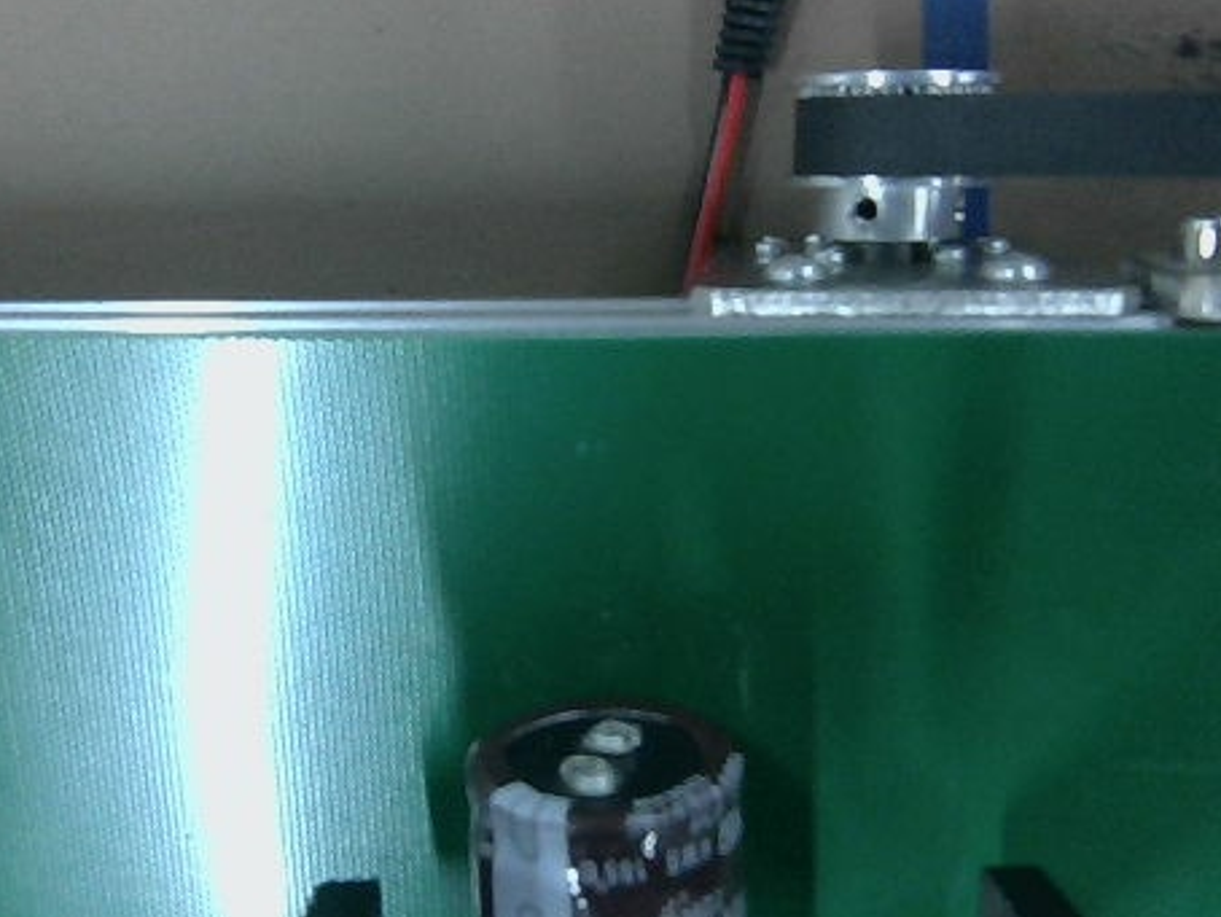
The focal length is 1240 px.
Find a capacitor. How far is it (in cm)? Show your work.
Pixel: (609, 810)
Endpoints: (483, 912), (744, 904)
Size in pixels = √((744 − 483)² + (912 − 904)²) = 261 px
Physical size ≈ 2.9 cm
Distance = focal length × physical size / size in pixels = 1240 × 2.9 / 261 = 13.8 cm
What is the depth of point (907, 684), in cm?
14.8
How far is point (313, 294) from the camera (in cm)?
21.2
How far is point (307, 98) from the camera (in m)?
0.204
